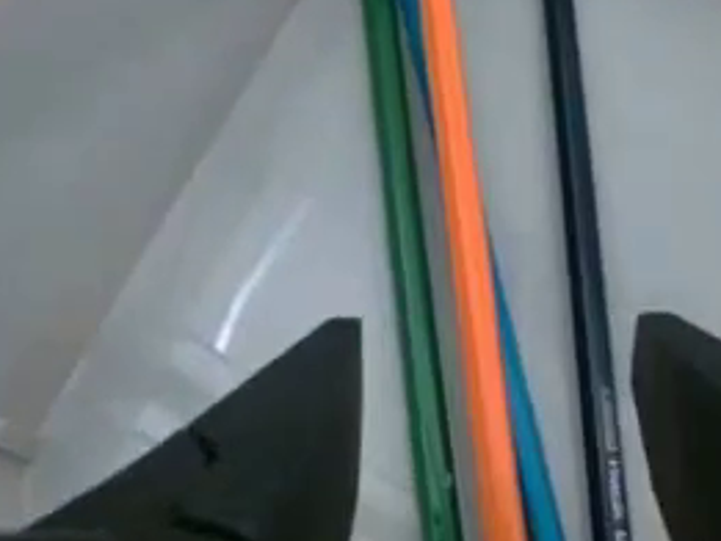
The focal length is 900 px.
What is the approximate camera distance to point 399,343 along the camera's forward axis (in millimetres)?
186

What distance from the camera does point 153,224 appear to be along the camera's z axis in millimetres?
191

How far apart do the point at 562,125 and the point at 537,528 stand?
0.281 feet

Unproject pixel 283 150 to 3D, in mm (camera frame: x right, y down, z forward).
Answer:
(-17, -27, 200)

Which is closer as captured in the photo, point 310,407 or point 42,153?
point 310,407

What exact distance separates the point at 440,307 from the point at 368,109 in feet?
0.164

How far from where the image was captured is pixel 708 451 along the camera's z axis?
8.4 centimetres

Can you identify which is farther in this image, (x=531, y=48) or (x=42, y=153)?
(x=531, y=48)

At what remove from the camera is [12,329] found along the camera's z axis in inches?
6.19

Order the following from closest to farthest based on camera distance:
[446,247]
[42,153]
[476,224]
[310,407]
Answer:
[310,407], [42,153], [476,224], [446,247]

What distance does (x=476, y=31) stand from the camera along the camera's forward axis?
0.684 feet

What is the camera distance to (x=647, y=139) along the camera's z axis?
0.654 ft

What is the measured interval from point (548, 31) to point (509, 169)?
0.036 metres

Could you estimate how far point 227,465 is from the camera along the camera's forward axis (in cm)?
7.0

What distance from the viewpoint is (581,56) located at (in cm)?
20.6

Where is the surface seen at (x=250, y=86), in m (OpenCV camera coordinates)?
(-0.025, -0.042, 0.205)

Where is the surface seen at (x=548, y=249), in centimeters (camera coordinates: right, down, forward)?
(4.1, -0.5, 19.2)

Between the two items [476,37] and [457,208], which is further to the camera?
[476,37]

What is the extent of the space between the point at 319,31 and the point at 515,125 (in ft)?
0.170

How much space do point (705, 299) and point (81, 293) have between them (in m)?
0.128

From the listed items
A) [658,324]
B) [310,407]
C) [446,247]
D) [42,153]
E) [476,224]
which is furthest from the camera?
[446,247]

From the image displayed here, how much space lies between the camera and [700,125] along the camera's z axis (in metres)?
0.200

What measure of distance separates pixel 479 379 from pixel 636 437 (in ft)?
0.136
